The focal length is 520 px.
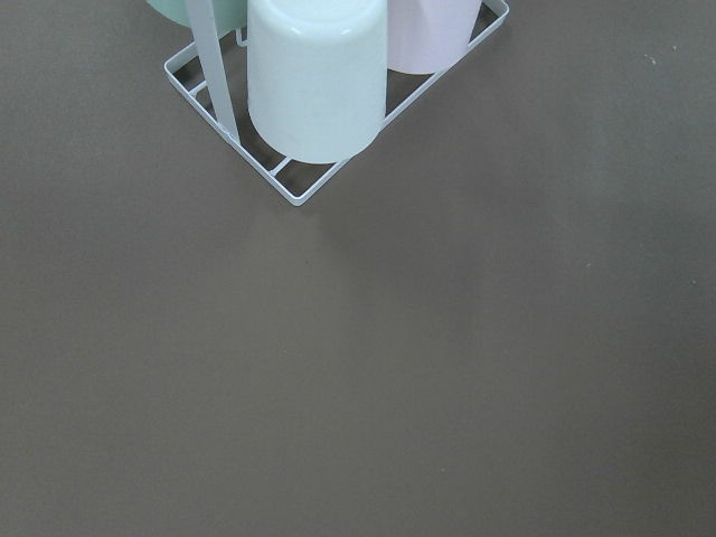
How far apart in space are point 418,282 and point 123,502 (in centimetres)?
22.6

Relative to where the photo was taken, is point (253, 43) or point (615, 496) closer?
point (253, 43)

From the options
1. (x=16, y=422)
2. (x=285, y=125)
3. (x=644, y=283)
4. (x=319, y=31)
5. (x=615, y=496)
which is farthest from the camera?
(x=644, y=283)

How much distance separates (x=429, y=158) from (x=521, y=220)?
3.17 inches

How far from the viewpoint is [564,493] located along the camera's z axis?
0.339 metres

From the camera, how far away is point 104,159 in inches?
13.53

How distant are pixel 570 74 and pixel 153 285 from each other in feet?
1.131

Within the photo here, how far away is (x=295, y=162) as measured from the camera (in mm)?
360

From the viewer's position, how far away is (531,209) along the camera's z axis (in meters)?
0.377

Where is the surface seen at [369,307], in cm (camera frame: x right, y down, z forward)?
(0.7, 2.4, 34.7)

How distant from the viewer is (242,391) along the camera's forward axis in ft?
1.068

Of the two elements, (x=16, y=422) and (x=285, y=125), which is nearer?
(x=285, y=125)

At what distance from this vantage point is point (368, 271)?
352mm

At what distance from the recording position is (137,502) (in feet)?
1.002

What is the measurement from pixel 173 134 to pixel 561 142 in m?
0.280

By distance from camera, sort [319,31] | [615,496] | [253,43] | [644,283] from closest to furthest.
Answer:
[319,31]
[253,43]
[615,496]
[644,283]

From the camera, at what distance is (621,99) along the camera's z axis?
407mm

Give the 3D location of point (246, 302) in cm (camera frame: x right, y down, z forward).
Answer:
(-7.2, 2.0, 33.7)

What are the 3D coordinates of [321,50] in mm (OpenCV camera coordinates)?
(-15, -90, 212)

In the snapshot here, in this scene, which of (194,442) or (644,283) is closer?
(194,442)

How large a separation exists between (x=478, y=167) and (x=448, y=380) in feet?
0.508

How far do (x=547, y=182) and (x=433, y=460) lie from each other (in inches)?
8.40

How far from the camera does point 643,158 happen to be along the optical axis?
399 mm
